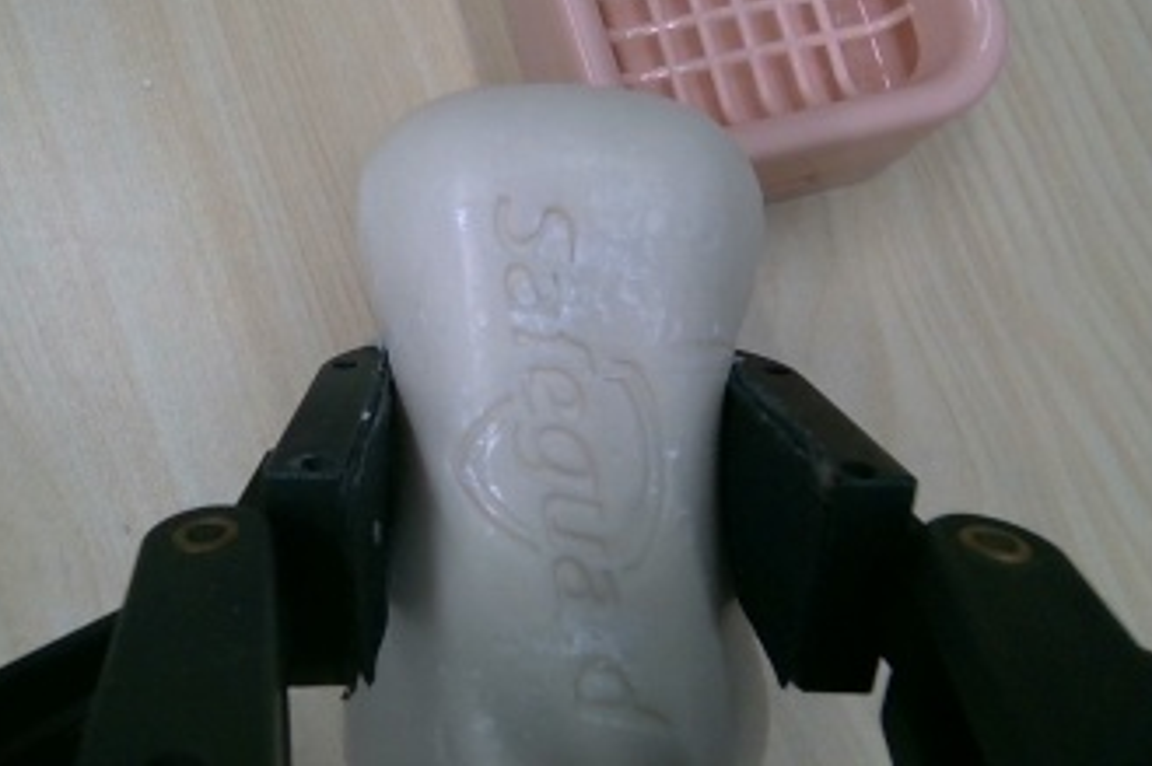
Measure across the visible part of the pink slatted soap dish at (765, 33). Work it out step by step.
Real size ≈ 9.2 cm
Opposite edges: (519, 62), (999, 62)
Size in pixels = 999 - 519 = 480 px
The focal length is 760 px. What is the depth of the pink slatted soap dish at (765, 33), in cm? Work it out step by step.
Distance = focal length × real size / size in pixels = 760 × 9.2 / 480 = 14.6 cm
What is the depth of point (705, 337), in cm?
7.2
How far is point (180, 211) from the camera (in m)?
0.162
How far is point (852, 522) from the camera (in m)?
0.063
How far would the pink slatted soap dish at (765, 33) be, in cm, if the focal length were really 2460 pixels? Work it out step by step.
Distance = focal length × real size / size in pixels = 2460 × 9.2 / 480 = 47.1 cm
